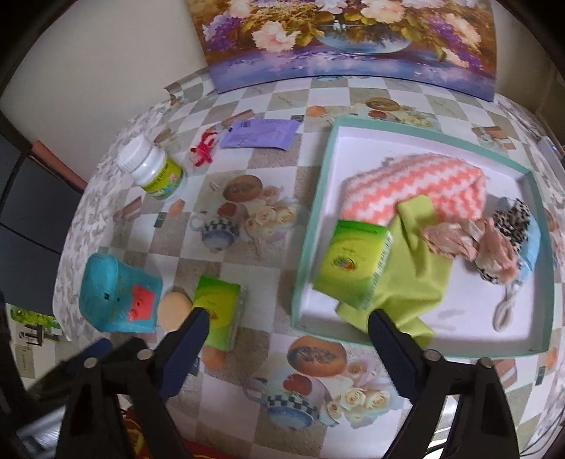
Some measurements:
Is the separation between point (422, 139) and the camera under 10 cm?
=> No
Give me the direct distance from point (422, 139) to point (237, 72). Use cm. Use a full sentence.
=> The 3D distance between point (422, 139) and point (237, 72) comes to 36.8 cm.
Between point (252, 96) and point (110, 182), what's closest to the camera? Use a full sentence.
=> Between point (252, 96) and point (110, 182), the one closer to the camera is point (252, 96).
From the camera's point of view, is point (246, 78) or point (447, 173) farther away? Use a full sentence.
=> Between point (246, 78) and point (447, 173), the one that lies farther from the camera is point (246, 78).
